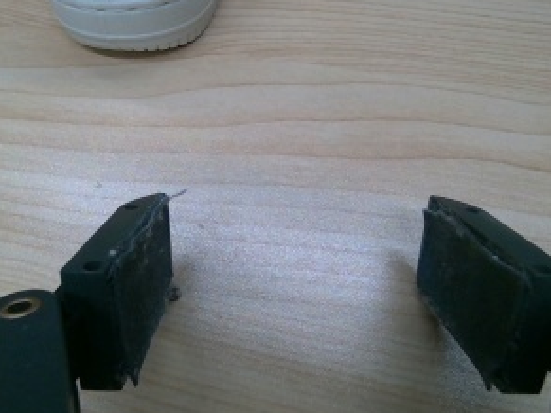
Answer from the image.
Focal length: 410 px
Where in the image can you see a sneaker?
(131,16)
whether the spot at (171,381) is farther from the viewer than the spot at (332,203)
No
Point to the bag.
Bag not visible
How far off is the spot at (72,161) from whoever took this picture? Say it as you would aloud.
Twelve centimetres
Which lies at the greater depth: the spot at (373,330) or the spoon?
Not in frame
